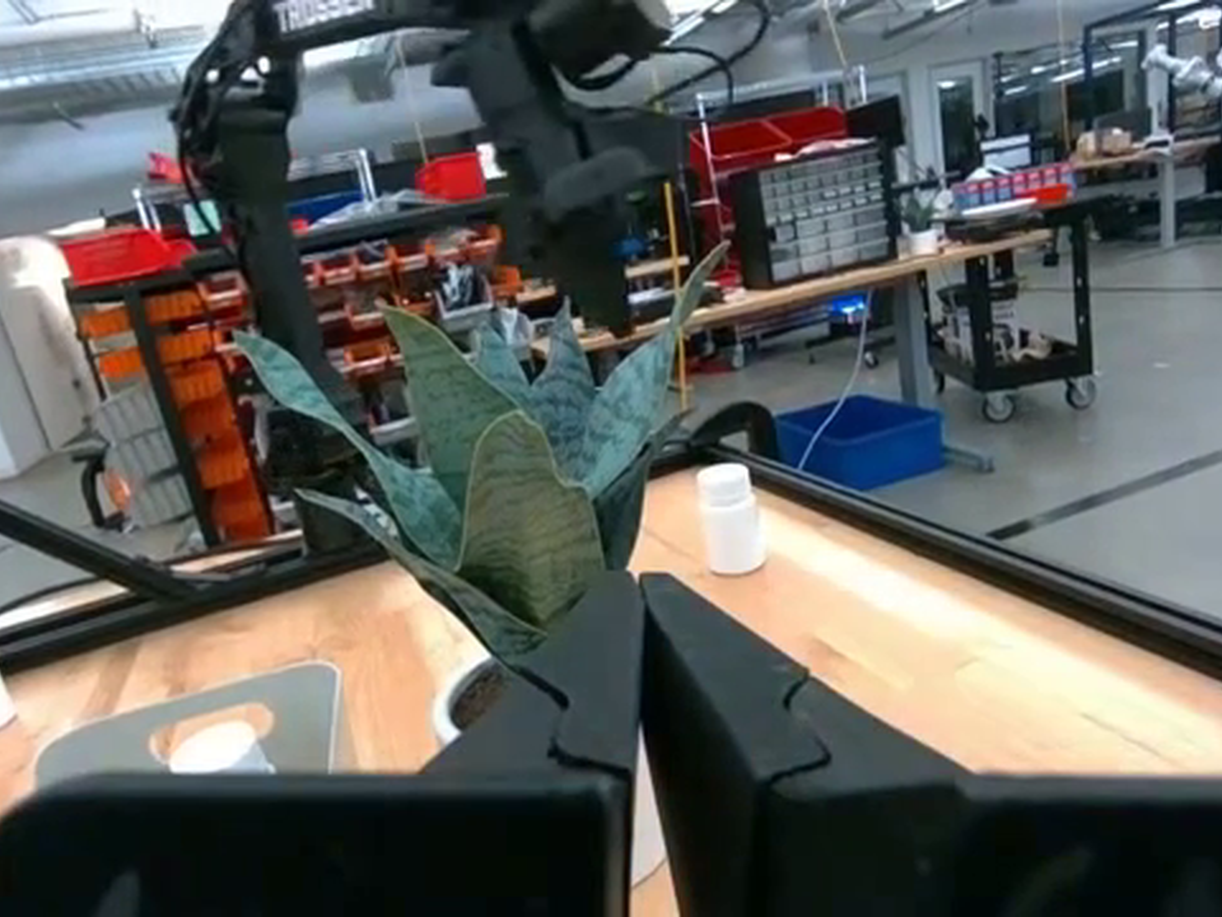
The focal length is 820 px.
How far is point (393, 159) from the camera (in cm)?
439.9
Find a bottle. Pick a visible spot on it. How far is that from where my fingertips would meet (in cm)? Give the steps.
Where the fingertips would meet: at (631, 603), depth ≈ 10.9 cm
Bottle: at (731, 518), depth ≈ 56.2 cm
Ahead = object depth − fingertip depth = 56.2 − 10.9 = 45.3 cm
Right of the fingertips ≈ 11.3 cm
Down from the fingertips ≈ 2.0 cm
Straight-line distance = √(ahead² + right² + down²) = √(45.3² + 11.3² + 2.0²) = 46.7 cm
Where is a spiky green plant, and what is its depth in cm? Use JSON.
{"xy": [515, 513], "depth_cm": 25.9}
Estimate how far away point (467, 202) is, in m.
2.232
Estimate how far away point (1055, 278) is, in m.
3.635
